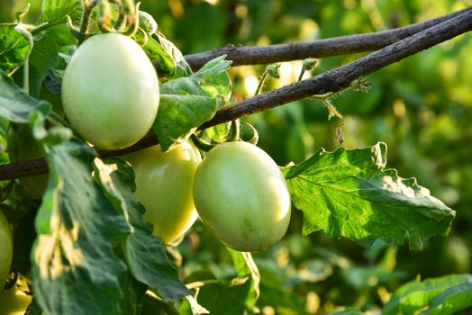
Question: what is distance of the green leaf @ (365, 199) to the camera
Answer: 67.3 centimeters

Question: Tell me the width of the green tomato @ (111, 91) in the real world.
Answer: 4.7 centimeters

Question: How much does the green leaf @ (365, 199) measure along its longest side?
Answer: 9.6 centimeters

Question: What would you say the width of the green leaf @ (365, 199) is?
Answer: 5.6 centimeters

